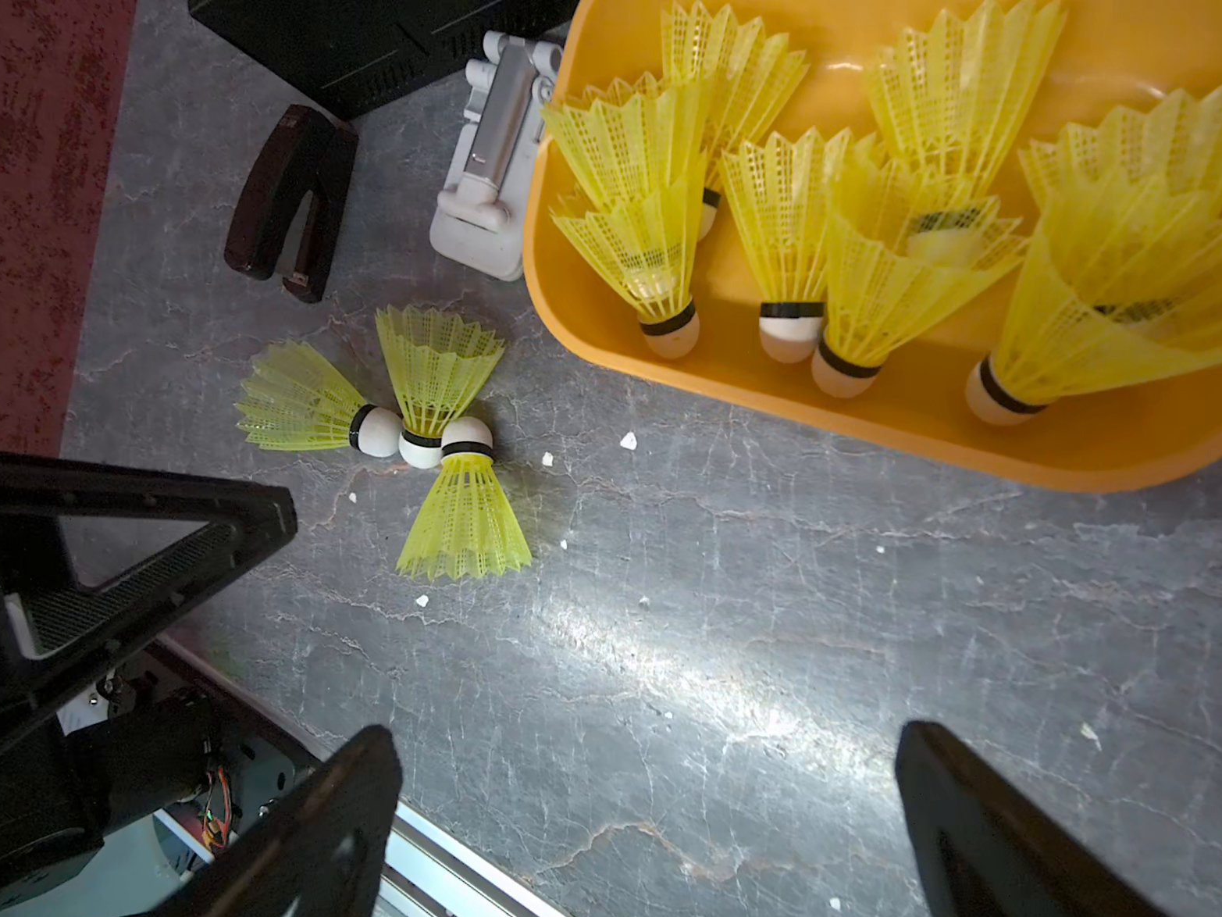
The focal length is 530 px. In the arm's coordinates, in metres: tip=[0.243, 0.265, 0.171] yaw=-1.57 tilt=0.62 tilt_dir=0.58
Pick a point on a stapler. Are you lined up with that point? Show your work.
Stapler: pixel (308, 151)
Going straight down, the gripper lands at: (774, 592)
Error right in the picture ≈ -0.269 m
Error up in the picture ≈ 0.231 m
Picture right, in the arm's axes = (cos(yaw), sin(yaw)) = (cos(-1.57), sin(-1.57)) = (0.001, -1.000)
Picture up, in the arm's axes = (-sin(yaw), cos(yaw)) = (1.000, 0.001)
Move = error right × picture right + error up × picture up = -0.269 × (0.001, -1.000) + 0.231 × (1.000, 0.001) = (0.231, 0.269) m
Goal = tip + move = (0.243, 0.265) + (0.231, 0.269) = (0.474, 0.534) m
Length of the move = √(0.231² + 0.269²) = 0.355 m
Lined up (within 0.02 m)? 0.355 ≥ 0.02, so no
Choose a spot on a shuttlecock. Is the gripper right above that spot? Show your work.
Shuttlecock: pixel (304, 408)
Going straight down, the gripper lands at: (774, 592)
Error right in the picture ≈ -0.251 m
Error up in the picture ≈ 0.084 m
Picture right, in the arm's axes = (cos(yaw), sin(yaw)) = (cos(-1.57), sin(-1.57)) = (0.001, -1.000)
Picture up, in the arm's axes = (-sin(yaw), cos(yaw)) = (1.000, 0.001)
Move = error right × picture right + error up × picture up = -0.251 × (0.001, -1.000) + 0.084 × (1.000, 0.001) = (0.084, 0.251) m
Goal = tip + move = (0.243, 0.265) + (0.084, 0.251) = (0.327, 0.516) m
Length of the move = √(0.084² + 0.251²) = 0.265 m
Lined up (within 0.02 m)? 0.265 ≥ 0.02, so no
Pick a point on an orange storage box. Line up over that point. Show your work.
Orange storage box: pixel (1194, 415)
Going straight down, the gripper lands at: (774, 592)
Error right in the picture ≈ 0.127 m
Error up in the picture ≈ 0.067 m
Picture right, in the arm's axes = (cos(yaw), sin(yaw)) = (cos(-1.57), sin(-1.57)) = (0.001, -1.000)
Picture up, in the arm's axes = (-sin(yaw), cos(yaw)) = (1.000, 0.001)
Move = error right × picture right + error up × picture up = 0.127 × (0.001, -1.000) + 0.067 × (1.000, 0.001) = (0.067, -0.127) m
Goal = tip + move = (0.243, 0.265) + (0.067, -0.127) = (0.310, 0.138) m
Length of the move = √(0.067² + (-0.127)²) = 0.144 m
Lined up to begin with (within 0.02 m)? 0.144 ≥ 0.02, so no
